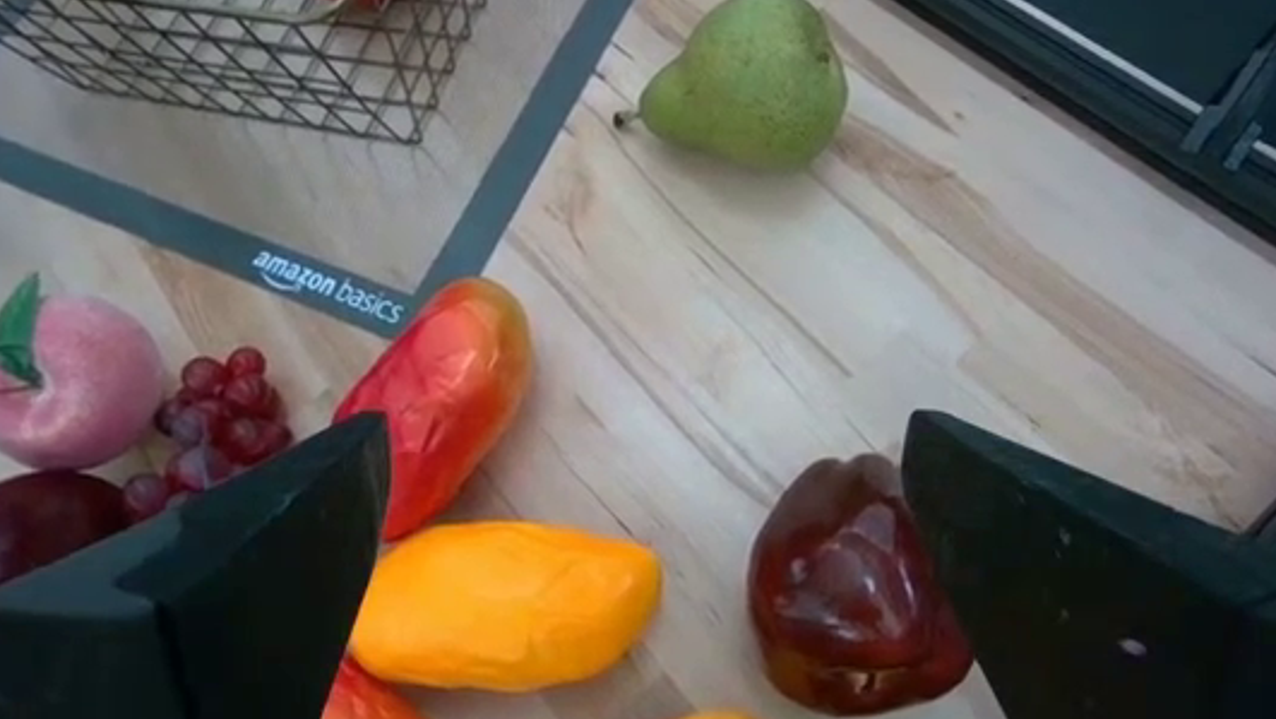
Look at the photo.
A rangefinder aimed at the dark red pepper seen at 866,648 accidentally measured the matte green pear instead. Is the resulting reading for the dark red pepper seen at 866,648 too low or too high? too high
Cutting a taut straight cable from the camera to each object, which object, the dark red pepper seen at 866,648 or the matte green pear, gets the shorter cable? the dark red pepper
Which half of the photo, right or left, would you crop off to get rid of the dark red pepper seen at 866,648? right
